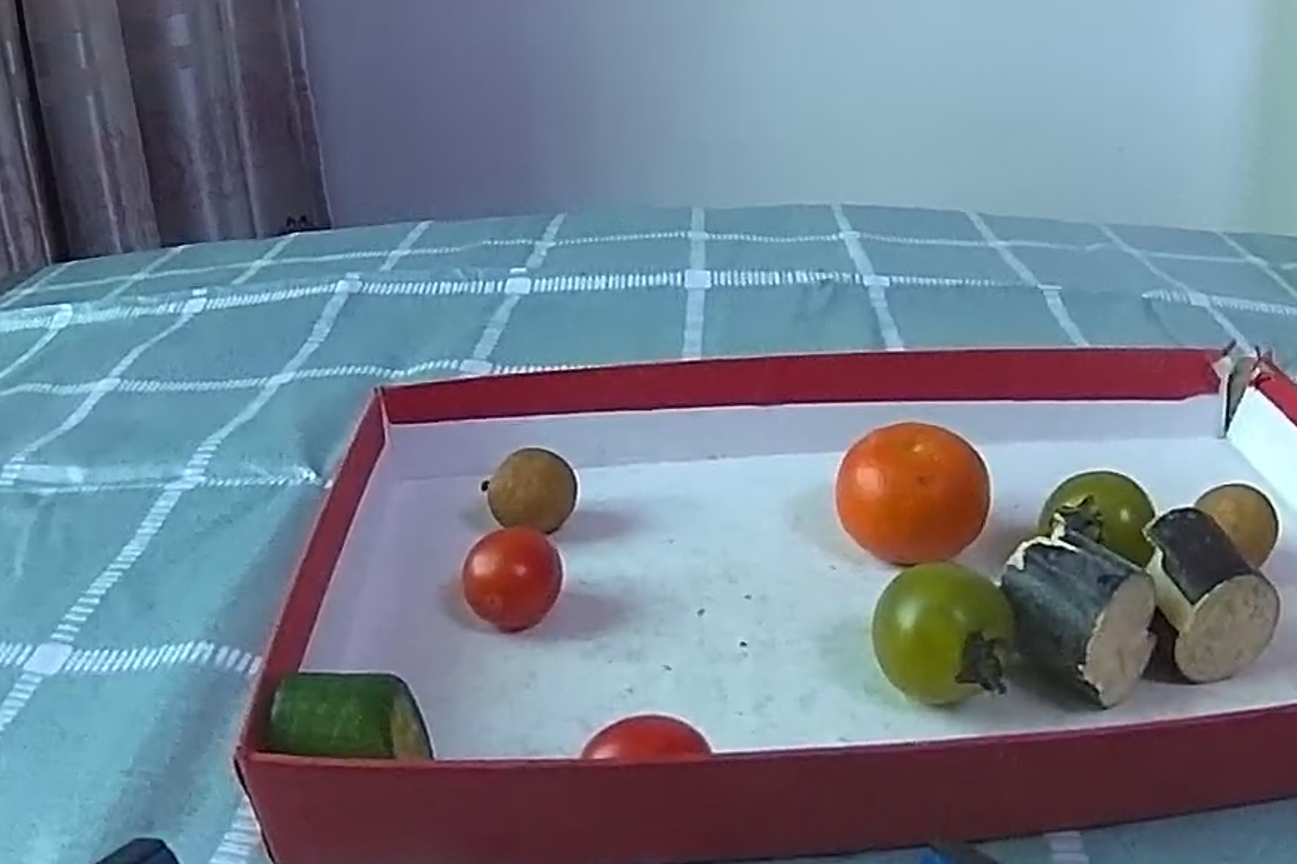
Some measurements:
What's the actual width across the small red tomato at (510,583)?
Approx. 27 mm.

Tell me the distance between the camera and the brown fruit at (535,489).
Approx. 322 mm.

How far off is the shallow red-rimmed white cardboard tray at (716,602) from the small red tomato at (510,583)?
Approx. 56 mm.

